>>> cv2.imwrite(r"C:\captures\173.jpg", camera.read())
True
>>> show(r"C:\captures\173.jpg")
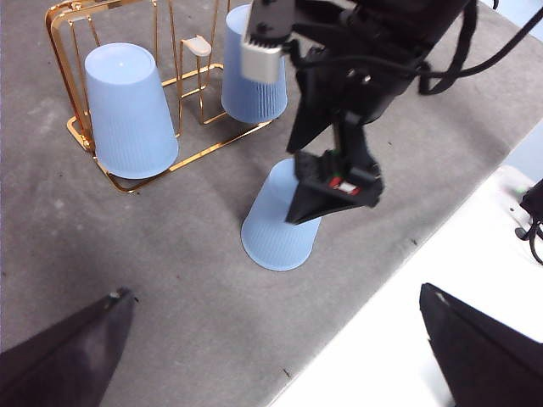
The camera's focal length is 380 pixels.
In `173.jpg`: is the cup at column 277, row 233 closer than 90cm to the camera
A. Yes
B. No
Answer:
A.
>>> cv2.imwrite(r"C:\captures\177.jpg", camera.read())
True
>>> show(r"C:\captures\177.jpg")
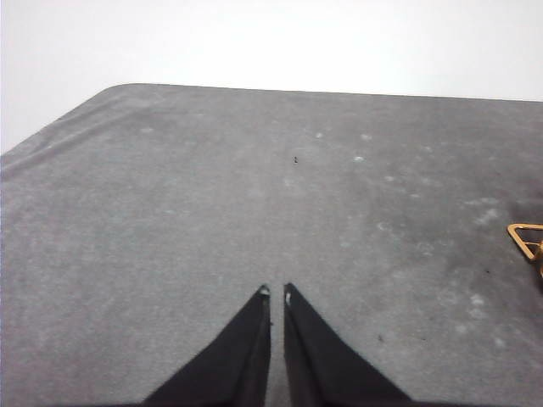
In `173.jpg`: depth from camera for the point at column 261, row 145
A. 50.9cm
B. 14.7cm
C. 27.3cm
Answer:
A.
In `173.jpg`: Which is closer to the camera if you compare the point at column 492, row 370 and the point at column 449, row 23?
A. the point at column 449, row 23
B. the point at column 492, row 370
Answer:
B.
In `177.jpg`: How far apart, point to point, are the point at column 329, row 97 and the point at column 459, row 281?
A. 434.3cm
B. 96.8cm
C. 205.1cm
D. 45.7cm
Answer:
D.
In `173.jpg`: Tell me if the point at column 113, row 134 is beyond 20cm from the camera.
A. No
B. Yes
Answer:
B.
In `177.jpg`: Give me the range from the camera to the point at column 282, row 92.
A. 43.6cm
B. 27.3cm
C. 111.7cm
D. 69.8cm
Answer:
D.
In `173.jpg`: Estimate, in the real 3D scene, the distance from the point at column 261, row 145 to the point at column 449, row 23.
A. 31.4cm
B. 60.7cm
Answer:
A.
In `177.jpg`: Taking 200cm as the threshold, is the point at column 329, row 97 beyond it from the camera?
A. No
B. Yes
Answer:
A.
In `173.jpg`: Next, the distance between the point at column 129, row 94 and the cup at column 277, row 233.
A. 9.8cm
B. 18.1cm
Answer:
B.
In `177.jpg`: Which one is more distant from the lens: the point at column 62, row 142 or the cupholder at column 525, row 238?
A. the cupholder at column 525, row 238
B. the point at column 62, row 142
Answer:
B.
